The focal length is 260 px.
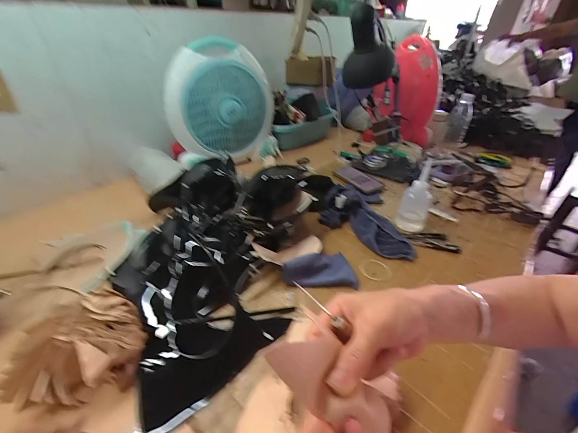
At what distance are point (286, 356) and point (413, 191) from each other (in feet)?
1.74

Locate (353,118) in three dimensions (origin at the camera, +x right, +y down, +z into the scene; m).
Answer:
(0.304, -0.461, 1.238)

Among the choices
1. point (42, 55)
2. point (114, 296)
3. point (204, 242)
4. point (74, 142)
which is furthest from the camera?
point (74, 142)

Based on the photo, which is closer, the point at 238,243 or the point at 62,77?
the point at 238,243

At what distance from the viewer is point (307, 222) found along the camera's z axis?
0.66 metres

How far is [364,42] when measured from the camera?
68.9cm

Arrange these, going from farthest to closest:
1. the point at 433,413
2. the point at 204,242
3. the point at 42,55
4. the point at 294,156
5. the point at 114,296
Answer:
the point at 294,156 → the point at 42,55 → the point at 204,242 → the point at 114,296 → the point at 433,413

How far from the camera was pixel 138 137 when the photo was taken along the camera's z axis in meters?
0.82

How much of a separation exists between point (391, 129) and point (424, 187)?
1.235 feet

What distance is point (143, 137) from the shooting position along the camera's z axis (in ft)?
2.71

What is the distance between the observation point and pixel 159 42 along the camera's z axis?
785 millimetres

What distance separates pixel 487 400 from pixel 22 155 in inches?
41.82

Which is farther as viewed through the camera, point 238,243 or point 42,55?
point 42,55

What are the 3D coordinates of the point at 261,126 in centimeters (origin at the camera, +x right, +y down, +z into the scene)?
(-9.6, -31.3, 92.2)

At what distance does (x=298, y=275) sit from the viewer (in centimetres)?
51.1

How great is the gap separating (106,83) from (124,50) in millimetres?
106

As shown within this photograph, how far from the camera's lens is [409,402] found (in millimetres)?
349

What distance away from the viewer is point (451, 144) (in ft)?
3.21

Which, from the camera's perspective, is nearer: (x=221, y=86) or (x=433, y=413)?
(x=433, y=413)

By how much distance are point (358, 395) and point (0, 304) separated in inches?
24.58

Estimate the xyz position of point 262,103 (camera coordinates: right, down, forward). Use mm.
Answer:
(-91, -393, 918)

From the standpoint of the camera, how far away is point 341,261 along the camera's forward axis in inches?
21.55

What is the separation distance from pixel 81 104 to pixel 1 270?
17.45 inches
